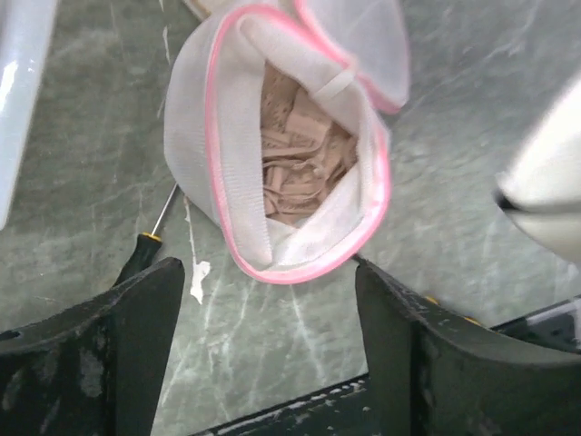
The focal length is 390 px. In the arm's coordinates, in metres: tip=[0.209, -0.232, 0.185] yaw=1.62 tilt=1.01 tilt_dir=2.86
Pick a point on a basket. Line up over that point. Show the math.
Basket: pixel (8, 32)
Spot straight below the gripper: (176, 250)
Error right in the image ~ -0.096 m
Error up in the image ~ 0.099 m
Image right, in the arm's axes = (cos(yaw), sin(yaw)) = (cos(1.62), sin(1.62)) = (-0.049, 0.999)
Image up, in the arm's axes = (-sin(yaw), cos(yaw)) = (-0.999, -0.049)
Move = error right * image right + error up * image up = -0.096 * (-0.049, 0.999) + 0.099 * (-0.999, -0.049) = (-0.094, -0.101) m
Target = tip + move = (0.209, -0.232) + (-0.094, -0.101) = (0.115, -0.333) m
Length of the move = sqrt((-0.094)**2 + (-0.101)**2) = 0.138 m
Lined up before the move (within 0.02 m)? 0.138 >= 0.02, so no
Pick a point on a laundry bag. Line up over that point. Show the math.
Laundry bag: pixel (272, 117)
Spot straight below the gripper: (176, 250)
Error right in the image ~ 0.057 m
Error up in the image ~ 0.098 m
Image right, in the arm's axes = (cos(yaw), sin(yaw)) = (cos(1.62), sin(1.62)) = (-0.049, 0.999)
Image up, in the arm's axes = (-sin(yaw), cos(yaw)) = (-0.999, -0.049)
Move = error right * image right + error up * image up = 0.057 * (-0.049, 0.999) + 0.098 * (-0.999, -0.049) = (-0.101, 0.052) m
Target = tip + move = (0.209, -0.232) + (-0.101, 0.052) = (0.108, -0.180) m
Length of the move = sqrt((-0.101)**2 + 0.052**2) = 0.114 m
Lined up before the move (within 0.02 m)? 0.114 >= 0.02, so no
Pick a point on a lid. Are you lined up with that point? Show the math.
Lid: pixel (358, 26)
Spot straight below the gripper: (176, 250)
Error right in the image ~ 0.157 m
Error up in the image ~ 0.208 m
Image right, in the arm's axes = (cos(yaw), sin(yaw)) = (cos(1.62), sin(1.62)) = (-0.049, 0.999)
Image up, in the arm's axes = (-sin(yaw), cos(yaw)) = (-0.999, -0.049)
Move = error right * image right + error up * image up = 0.157 * (-0.049, 0.999) + 0.208 * (-0.999, -0.049) = (-0.215, 0.147) m
Target = tip + move = (0.209, -0.232) + (-0.215, 0.147) = (-0.006, -0.085) m
Length of the move = sqrt((-0.215)**2 + 0.147**2) = 0.260 m
Lined up (within 0.02 m)? 0.260 >= 0.02, so no
